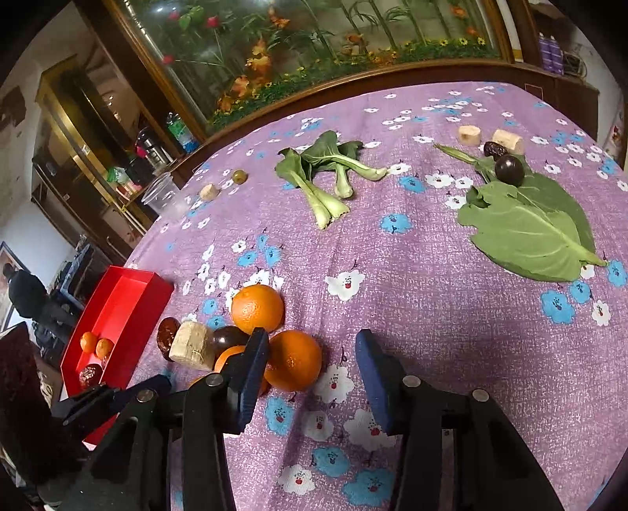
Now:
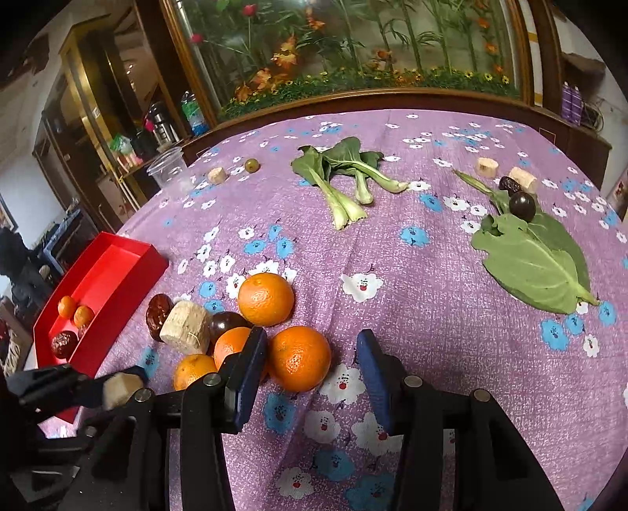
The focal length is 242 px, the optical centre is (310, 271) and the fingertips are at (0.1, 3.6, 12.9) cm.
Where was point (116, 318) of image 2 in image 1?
[133, 346]
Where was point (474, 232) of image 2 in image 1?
[460, 208]
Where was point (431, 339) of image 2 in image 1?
[419, 329]
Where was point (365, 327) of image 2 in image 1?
[353, 325]
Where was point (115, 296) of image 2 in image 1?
[129, 325]
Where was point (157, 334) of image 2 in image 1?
[167, 355]
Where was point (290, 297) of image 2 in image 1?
[279, 305]
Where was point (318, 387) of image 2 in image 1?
[312, 388]
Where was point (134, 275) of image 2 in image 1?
[143, 303]
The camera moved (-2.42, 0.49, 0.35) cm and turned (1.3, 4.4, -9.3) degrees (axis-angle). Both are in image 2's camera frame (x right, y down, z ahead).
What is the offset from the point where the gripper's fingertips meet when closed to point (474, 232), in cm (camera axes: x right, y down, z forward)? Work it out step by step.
Same point in image 1: (460, 208)
Lens distortion: too large to triangulate
Estimated depth ≈ 16.3 cm
Right of the camera ≈ 13.5 cm
Down from the camera ≈ -3.1 cm
From the fingertips = (right, down, depth) − fingertips = (13.5, -3.1, 16.3) − (0.1, 3.6, 12.9) = (13.4, -6.7, 3.4) cm
Would closing now pinch that exact spot? no
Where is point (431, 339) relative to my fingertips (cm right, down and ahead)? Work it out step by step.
Same point in image 1: (419, 329)
Lens distortion: too large to triangulate
Estimated depth ≈ 12.0 cm
Right of the camera ≈ 6.9 cm
Down from the camera ≈ 3.9 cm
From the fingertips = (right, down, depth) − fingertips = (6.9, 3.9, 12.0) − (0.1, 3.6, 12.9) = (6.8, 0.3, -0.9) cm
Would closing now pinch that exact spot? no
